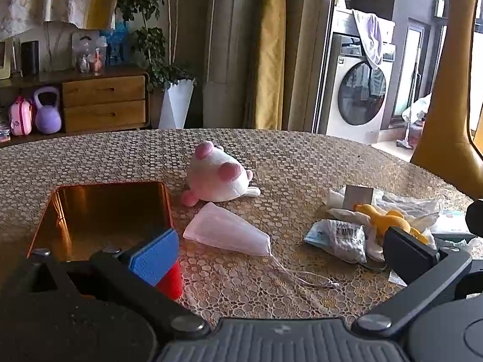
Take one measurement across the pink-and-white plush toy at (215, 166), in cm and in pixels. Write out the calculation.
True size ≈ 9.8 cm
Edges: (212, 143), (221, 201)
Apparent size = √((221 - 212)² + (201 - 143)²) = 59 px
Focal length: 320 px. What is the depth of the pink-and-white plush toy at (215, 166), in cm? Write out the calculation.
Depth = focal length × true size / apparent size = 320 × 9.8 / 59 = 53.2 cm
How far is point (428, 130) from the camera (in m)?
1.020
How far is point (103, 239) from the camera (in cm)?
40.8
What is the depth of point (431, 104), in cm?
100.3
